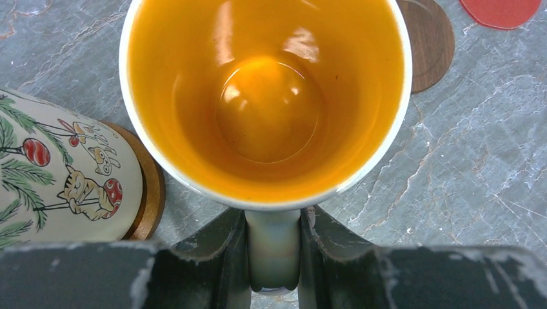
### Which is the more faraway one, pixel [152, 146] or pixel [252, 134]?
My answer is pixel [252, 134].

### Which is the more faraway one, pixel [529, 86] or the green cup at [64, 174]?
My answer is pixel [529, 86].

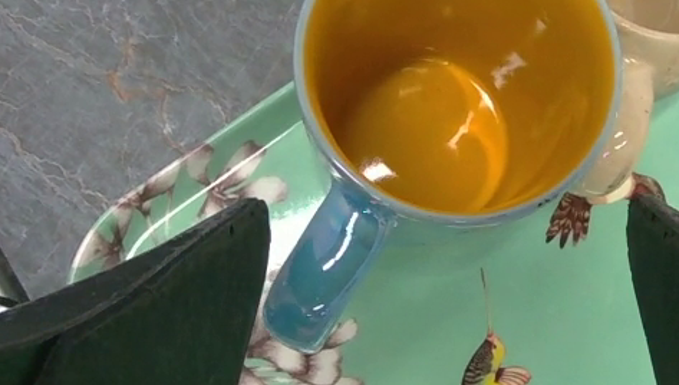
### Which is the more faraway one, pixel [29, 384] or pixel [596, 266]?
My answer is pixel [596, 266].

